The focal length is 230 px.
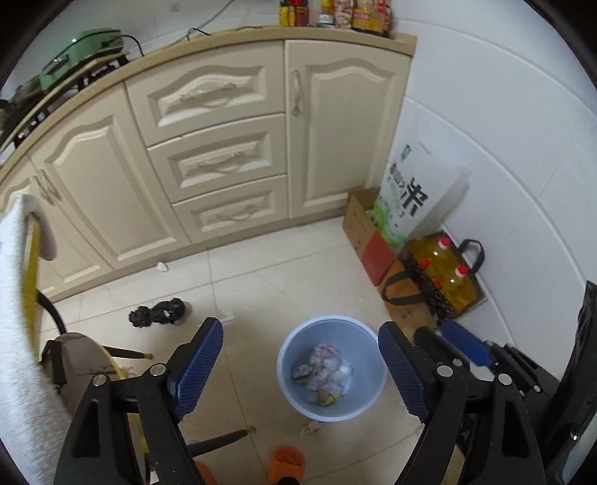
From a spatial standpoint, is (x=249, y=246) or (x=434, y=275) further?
(x=249, y=246)

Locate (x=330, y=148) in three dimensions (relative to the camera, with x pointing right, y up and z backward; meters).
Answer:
(0.104, 0.347, -0.687)

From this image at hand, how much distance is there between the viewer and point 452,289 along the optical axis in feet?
1.85

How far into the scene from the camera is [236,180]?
0.68m

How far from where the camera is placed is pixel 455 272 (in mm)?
547

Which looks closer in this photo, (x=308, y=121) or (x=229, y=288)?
(x=308, y=121)

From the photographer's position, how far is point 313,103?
1.762 feet

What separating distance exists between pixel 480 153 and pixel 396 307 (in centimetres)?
53.6

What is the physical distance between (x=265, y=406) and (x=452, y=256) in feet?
2.33

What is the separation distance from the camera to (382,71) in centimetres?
48.0

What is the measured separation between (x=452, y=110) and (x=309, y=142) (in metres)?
0.43

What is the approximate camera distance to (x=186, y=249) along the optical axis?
2.829ft

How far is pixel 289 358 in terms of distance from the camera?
0.54 meters

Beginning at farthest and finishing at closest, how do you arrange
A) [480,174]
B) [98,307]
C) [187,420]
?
[98,307] → [187,420] → [480,174]

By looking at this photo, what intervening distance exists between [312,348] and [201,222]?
55.5 cm

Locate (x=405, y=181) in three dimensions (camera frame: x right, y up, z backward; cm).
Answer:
(29.8, 21.3, -58.3)

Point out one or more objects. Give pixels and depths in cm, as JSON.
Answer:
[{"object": "blue bin", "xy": [368, 397], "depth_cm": 43.4}, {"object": "scrap", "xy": [310, 430], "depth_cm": 53.1}]

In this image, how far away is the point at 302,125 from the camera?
0.59m
